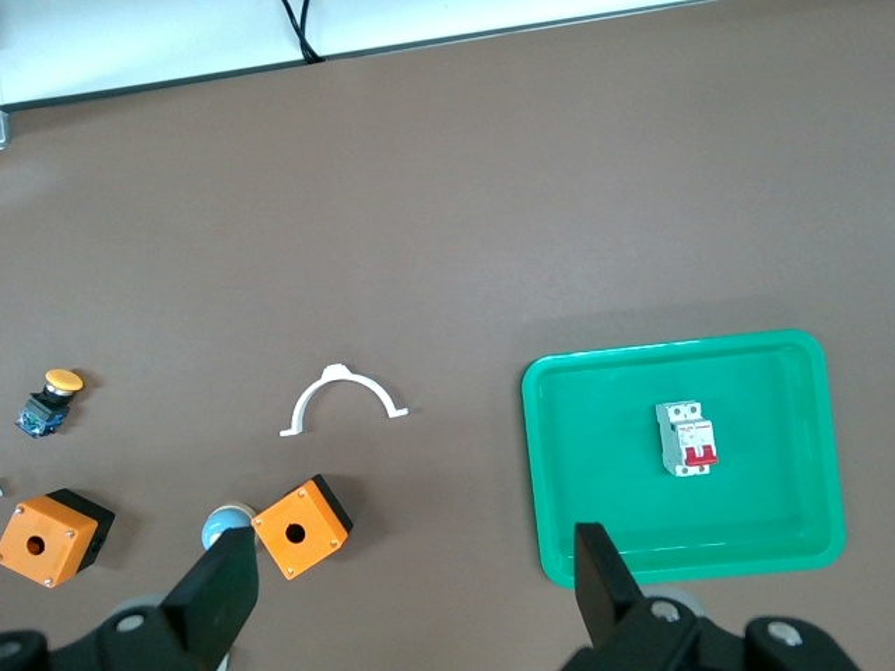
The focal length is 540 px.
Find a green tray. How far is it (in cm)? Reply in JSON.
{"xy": [762, 513], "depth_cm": 61.4}
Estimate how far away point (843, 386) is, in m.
0.610
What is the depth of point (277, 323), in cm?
64.9
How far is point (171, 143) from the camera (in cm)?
65.7
